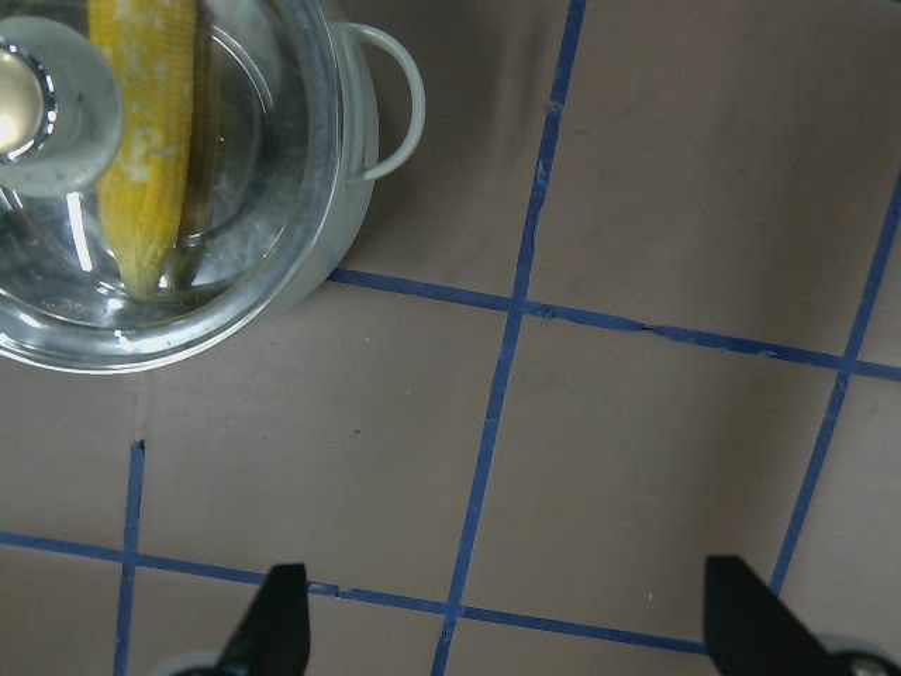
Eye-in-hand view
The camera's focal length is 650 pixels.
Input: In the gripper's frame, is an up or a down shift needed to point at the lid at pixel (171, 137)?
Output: To aim directly at the lid at pixel (171, 137), the end effector must shift, in its own frame, up.
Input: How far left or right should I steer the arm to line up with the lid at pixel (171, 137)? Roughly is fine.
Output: I'd say 0.16 metres left.
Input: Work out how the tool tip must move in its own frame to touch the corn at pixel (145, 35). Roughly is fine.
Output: You'd move 0.17 metres left, 0.19 metres up and 0.19 metres forward.
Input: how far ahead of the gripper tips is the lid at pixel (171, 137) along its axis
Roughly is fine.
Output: 0.20 metres from the fingertips.
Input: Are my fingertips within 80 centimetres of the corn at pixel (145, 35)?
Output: yes
